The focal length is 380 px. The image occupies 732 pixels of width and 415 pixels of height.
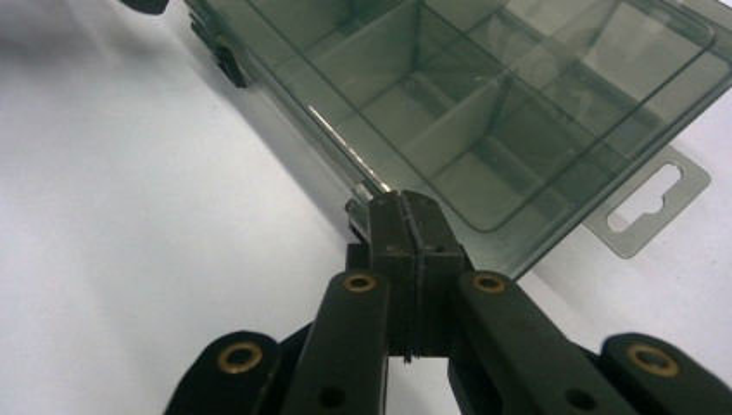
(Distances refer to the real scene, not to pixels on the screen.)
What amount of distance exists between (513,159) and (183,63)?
17.4 cm

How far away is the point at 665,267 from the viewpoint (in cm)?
14.1

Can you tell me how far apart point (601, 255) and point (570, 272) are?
0.048ft

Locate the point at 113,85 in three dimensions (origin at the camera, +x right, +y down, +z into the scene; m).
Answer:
(-0.132, -0.063, 0.195)

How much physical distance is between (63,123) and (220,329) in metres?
0.139

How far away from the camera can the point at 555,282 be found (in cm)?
14.2

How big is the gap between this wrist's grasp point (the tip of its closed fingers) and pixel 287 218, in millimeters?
63

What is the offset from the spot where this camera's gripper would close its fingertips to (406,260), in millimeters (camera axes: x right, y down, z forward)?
(0, 4, -35)

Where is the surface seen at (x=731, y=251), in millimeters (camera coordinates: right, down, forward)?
(139, 17, 142)

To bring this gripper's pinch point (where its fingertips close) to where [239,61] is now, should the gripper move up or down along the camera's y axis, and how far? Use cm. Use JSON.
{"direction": "up", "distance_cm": 7.6}

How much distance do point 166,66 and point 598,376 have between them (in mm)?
222

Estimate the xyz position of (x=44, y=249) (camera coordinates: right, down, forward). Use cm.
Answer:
(-14.0, 1.9, 16.3)

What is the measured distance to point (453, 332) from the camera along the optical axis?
7.7 cm

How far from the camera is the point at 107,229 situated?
164 millimetres

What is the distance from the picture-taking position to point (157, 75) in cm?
19.5

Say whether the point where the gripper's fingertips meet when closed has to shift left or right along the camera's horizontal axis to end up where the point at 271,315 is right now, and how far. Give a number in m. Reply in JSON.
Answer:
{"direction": "left", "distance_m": 0.045}

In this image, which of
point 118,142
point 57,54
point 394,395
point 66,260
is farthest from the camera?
point 57,54

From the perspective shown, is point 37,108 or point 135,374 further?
point 37,108

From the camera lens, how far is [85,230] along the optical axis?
16.4 centimetres

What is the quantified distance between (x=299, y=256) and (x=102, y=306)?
0.082m

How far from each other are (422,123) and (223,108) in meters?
0.097

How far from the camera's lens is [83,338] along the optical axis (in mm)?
147

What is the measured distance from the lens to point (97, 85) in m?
0.196

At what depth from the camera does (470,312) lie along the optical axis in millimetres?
66

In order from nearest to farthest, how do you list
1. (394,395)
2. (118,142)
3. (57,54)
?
(394,395) → (118,142) → (57,54)

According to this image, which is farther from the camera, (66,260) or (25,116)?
(25,116)

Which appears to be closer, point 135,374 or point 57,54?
point 135,374
